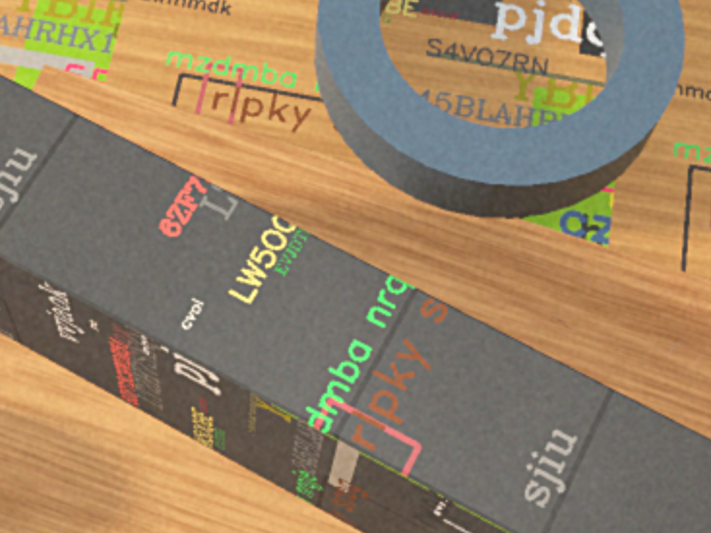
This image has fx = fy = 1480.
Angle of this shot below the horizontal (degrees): 67°
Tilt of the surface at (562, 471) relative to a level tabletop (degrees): 0°
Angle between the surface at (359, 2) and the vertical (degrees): 90°
